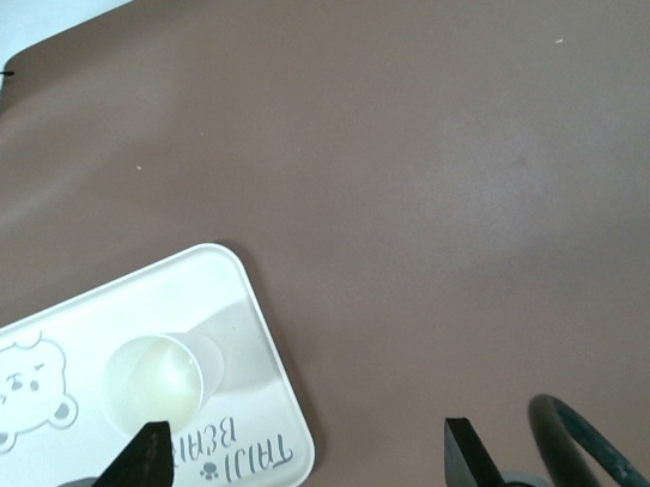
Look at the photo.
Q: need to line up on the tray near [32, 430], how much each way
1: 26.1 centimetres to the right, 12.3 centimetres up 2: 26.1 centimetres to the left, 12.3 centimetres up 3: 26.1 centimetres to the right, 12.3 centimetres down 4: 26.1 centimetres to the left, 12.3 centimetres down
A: 4
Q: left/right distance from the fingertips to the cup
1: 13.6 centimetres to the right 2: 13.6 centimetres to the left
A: 2
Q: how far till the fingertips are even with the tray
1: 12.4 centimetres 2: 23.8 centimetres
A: 2
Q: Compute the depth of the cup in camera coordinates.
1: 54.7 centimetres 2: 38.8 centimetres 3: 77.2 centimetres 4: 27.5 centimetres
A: 2
